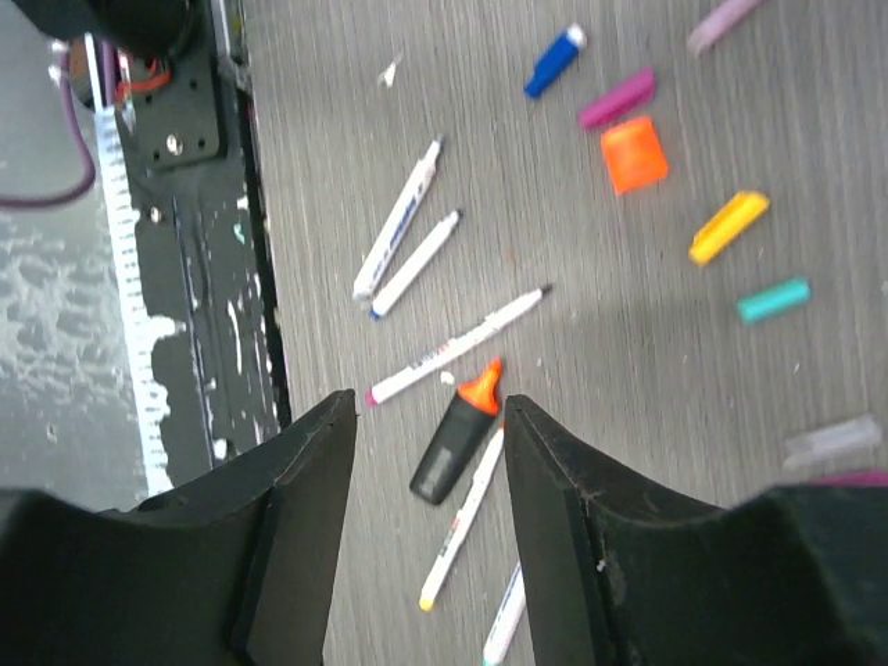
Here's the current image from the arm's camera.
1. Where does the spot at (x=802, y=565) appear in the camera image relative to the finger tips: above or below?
In the camera image, the spot at (x=802, y=565) is below the finger tips.
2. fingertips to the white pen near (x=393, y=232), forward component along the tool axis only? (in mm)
180 mm more.
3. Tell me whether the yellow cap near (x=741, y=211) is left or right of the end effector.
Hmm, right.
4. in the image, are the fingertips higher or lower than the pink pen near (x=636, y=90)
The fingertips are lower in the image.
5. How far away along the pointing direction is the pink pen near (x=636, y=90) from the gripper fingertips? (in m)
Roughly 0.196 m.
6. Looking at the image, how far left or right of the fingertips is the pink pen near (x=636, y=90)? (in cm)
Should be 10.5 cm to the right.
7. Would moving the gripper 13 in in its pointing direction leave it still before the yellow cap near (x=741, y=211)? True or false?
false
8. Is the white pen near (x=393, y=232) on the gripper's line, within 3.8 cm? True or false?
false
